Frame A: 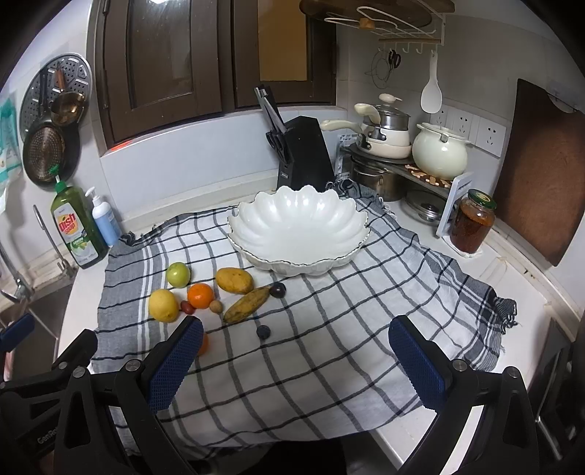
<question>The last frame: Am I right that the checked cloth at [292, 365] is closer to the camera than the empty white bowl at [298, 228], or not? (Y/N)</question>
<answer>Y</answer>
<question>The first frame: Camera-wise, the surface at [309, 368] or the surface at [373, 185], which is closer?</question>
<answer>the surface at [309, 368]</answer>
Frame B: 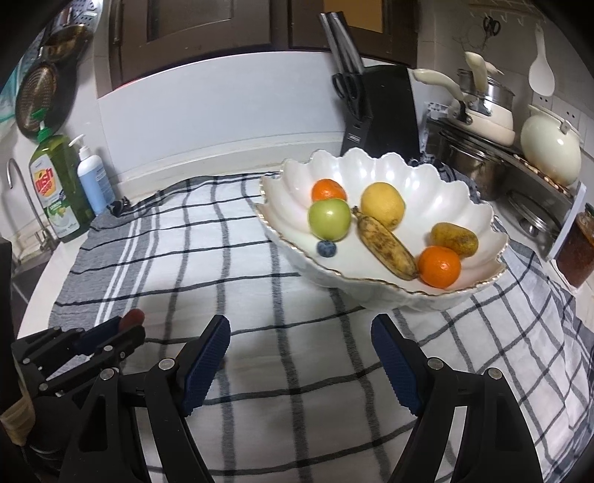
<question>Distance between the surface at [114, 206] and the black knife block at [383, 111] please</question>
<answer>519 mm</answer>
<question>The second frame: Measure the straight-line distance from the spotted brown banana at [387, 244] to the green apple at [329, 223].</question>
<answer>63 mm</answer>
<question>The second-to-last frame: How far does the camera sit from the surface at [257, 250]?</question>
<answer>462 mm</answer>
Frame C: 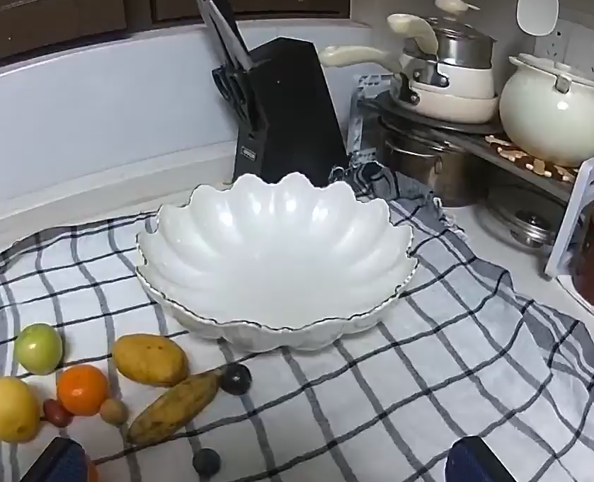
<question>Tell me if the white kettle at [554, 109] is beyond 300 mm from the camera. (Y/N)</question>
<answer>Y</answer>
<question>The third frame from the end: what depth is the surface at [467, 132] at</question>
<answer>433 mm</answer>
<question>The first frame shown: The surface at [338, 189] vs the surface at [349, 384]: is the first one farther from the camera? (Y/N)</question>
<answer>Y</answer>
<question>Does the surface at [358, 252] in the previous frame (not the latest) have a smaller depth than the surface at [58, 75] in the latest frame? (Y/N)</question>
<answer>Y</answer>
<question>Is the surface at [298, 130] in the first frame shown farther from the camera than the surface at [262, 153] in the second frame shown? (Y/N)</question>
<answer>Y</answer>
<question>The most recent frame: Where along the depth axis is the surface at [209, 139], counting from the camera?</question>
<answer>684 mm</answer>
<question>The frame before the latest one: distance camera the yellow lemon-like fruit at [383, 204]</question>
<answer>243 mm</answer>
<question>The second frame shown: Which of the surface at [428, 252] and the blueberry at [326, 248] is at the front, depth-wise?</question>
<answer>the surface at [428, 252]</answer>
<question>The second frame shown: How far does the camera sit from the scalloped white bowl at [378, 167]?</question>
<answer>329 mm</answer>
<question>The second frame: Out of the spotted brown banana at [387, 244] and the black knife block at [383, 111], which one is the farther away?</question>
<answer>the black knife block</answer>
